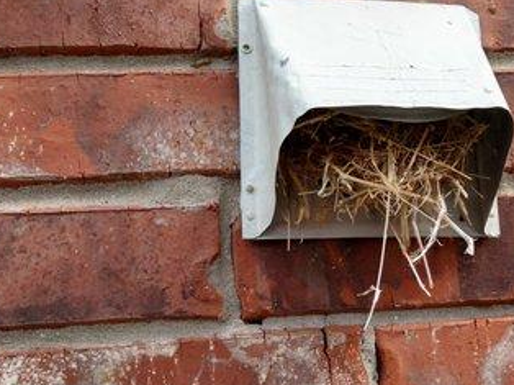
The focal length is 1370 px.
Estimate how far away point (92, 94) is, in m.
0.73
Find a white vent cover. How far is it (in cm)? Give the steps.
Location: (360, 84)
Edge pixels: (239, 87), (498, 90)
Span in the image = √((498 - 239)² + (90 - 87)²) = 259 px
True span ≈ 13.4 cm
Depth = focal length · true span / span in the image = 1370 · 13.4 / 259 = 70.9 cm
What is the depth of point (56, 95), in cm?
72.5
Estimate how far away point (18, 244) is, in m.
0.71
